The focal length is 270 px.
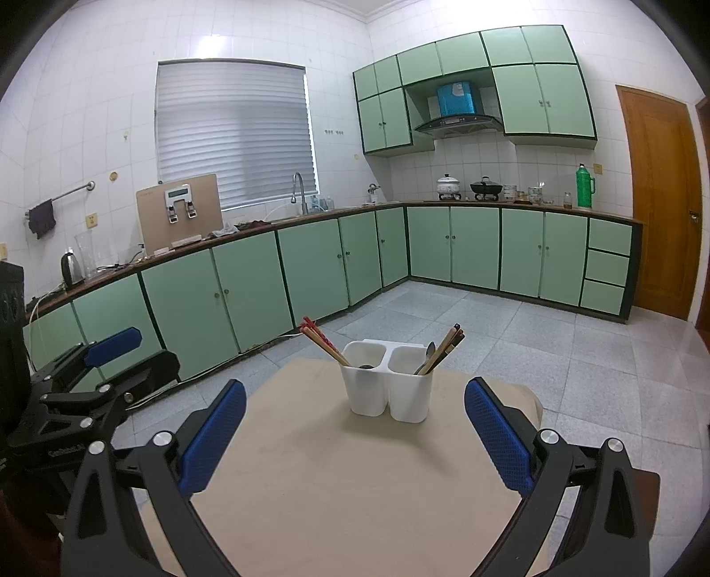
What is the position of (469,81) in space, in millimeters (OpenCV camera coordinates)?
(1053, -2035, 1717)

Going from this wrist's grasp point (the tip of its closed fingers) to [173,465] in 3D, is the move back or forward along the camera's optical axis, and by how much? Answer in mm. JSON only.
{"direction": "back", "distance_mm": 69}

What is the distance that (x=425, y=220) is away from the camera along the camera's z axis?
7.816ft

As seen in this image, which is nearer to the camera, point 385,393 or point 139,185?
point 385,393

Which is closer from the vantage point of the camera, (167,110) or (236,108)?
(167,110)

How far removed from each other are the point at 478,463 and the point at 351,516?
0.201m

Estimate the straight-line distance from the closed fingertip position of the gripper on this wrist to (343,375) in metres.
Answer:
0.322

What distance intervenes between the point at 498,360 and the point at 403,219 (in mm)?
1662

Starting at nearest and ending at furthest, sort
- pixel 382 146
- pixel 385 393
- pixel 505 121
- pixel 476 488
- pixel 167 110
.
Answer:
1. pixel 476 488
2. pixel 385 393
3. pixel 167 110
4. pixel 505 121
5. pixel 382 146

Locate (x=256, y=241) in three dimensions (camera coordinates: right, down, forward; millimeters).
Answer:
(-591, -367, 1542)

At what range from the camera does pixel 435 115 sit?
2.340 metres

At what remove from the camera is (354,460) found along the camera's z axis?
0.377 meters

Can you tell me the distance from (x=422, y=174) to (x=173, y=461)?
125.59 inches

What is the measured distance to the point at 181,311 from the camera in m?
1.290

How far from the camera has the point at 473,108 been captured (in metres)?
1.811

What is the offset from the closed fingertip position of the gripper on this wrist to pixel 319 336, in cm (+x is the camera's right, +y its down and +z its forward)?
(-5.3, 1.2, 26.3)

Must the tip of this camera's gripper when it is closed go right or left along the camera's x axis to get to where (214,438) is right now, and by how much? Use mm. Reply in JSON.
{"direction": "left", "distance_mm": 54}

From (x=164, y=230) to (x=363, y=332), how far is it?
1.460 meters

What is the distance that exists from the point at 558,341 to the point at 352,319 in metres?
1.481

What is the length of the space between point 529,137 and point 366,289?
191.5cm

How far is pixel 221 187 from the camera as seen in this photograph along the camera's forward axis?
5.822 feet

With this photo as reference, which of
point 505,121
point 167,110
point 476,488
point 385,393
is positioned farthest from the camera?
point 505,121

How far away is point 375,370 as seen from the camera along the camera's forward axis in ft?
1.330

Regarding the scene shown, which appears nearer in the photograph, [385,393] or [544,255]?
[385,393]

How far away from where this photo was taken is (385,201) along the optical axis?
306.6 centimetres

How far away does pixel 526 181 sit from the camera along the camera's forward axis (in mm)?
1983

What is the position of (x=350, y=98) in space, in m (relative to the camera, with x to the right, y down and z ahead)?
(-0.049, -2.244, 2.388)
